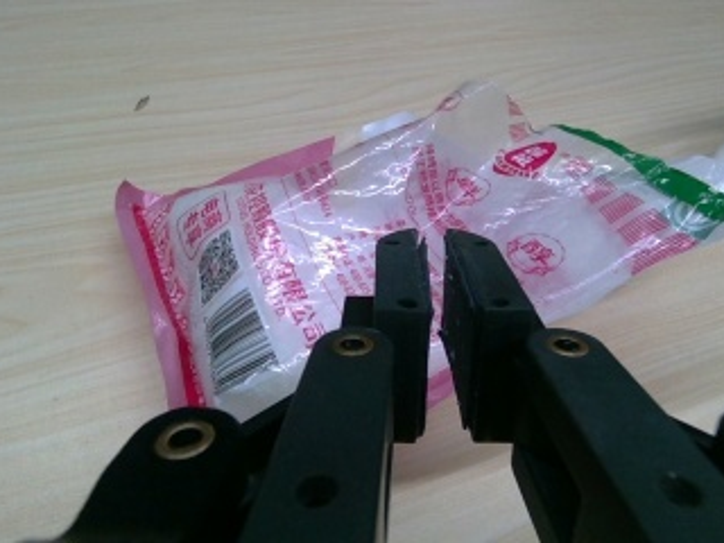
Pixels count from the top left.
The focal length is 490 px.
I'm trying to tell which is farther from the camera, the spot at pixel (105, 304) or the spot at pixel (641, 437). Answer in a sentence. Ranking the spot at pixel (105, 304) and the spot at pixel (641, 437) by depth, the farther comes out as the spot at pixel (105, 304).
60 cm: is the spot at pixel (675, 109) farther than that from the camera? Nope
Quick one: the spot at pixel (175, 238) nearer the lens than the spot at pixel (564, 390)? Nope
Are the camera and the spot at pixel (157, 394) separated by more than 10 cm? Yep
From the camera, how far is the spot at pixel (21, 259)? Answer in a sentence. The spot at pixel (21, 259) has a depth from the camera of 21.8 cm.
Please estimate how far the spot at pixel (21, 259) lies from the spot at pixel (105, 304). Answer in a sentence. The spot at pixel (21, 259) and the spot at pixel (105, 304) sit about 4.6 cm from each other.
